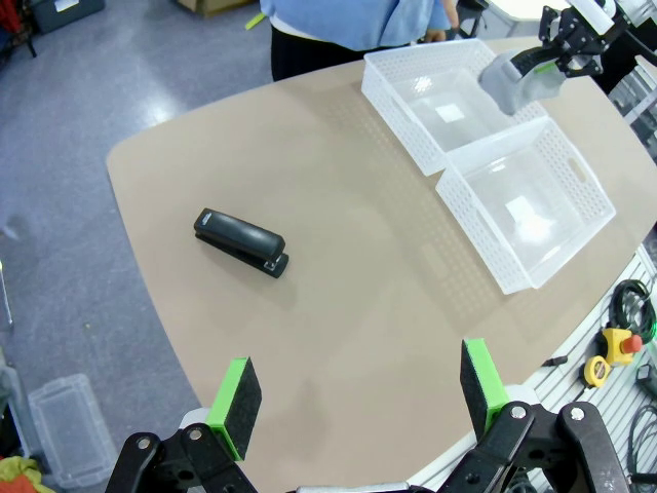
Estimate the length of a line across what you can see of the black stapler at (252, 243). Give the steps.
Physical size ≈ 12.1 cm
Edge pixels: (198, 217), (287, 261)
Size in pixels = √((287 - 198)² + (261 - 217)²) = 99 px
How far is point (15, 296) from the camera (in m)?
1.179
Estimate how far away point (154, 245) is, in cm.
44.1
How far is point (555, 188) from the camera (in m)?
0.600
